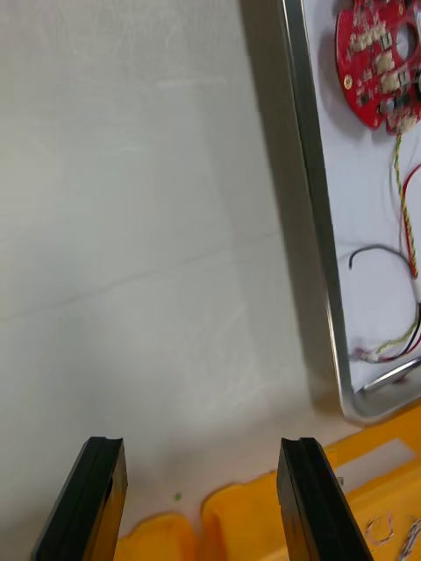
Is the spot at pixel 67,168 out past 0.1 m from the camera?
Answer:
Yep.
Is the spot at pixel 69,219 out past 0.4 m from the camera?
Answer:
Nope.
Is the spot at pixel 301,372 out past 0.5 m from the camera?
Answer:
Nope.
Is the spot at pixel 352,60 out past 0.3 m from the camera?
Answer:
Nope.
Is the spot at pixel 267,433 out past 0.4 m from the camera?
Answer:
Nope.
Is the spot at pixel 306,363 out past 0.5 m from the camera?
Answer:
Nope.
